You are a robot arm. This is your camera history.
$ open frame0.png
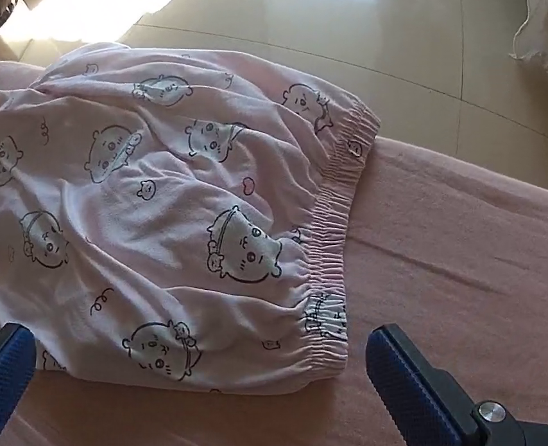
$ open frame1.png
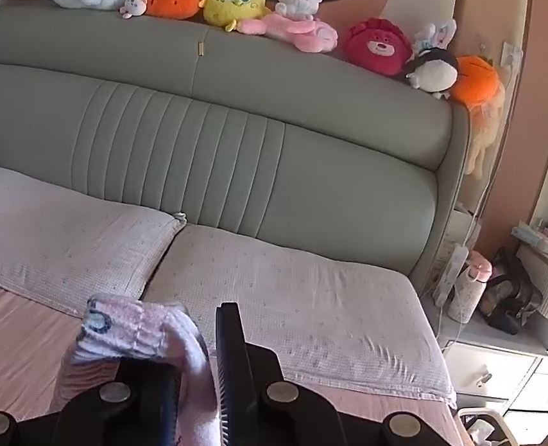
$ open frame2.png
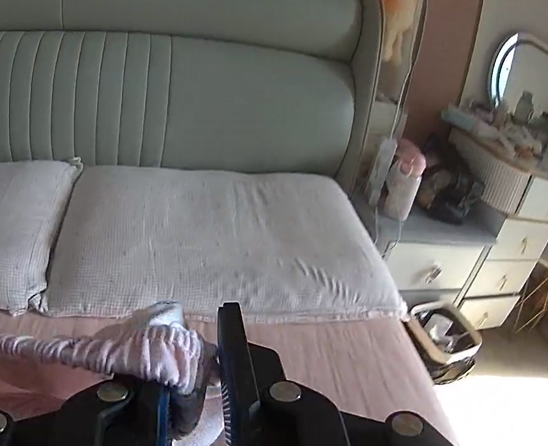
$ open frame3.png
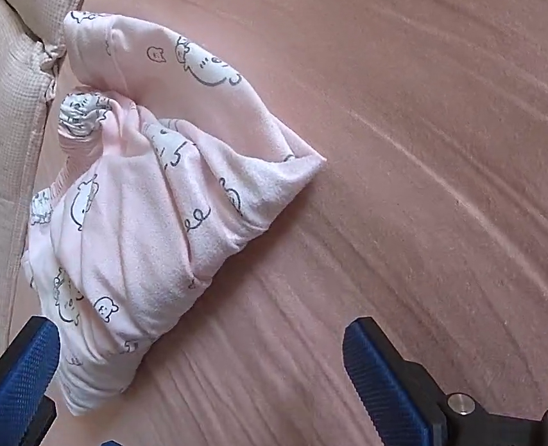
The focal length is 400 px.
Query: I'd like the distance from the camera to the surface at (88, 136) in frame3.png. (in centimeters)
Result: Roughly 20.6 centimetres
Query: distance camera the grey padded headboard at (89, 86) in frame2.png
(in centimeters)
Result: Roughly 76.7 centimetres
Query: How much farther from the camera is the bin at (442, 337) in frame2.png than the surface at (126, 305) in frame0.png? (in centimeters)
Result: 84.2 centimetres
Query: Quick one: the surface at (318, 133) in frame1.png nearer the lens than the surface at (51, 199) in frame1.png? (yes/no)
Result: No
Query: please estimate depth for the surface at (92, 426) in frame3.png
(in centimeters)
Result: Roughly 27.4 centimetres
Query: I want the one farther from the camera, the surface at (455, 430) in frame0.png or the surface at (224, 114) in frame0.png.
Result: The surface at (224, 114) in frame0.png
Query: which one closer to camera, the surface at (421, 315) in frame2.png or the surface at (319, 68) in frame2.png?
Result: The surface at (319, 68) in frame2.png
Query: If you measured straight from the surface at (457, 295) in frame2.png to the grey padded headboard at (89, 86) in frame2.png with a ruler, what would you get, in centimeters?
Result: Roughly 123.0 centimetres
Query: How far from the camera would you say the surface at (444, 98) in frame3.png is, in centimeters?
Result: Roughly 9.8 centimetres
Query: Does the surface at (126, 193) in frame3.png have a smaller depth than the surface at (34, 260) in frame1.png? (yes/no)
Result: Yes
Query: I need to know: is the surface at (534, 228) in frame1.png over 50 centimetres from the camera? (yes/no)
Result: Yes
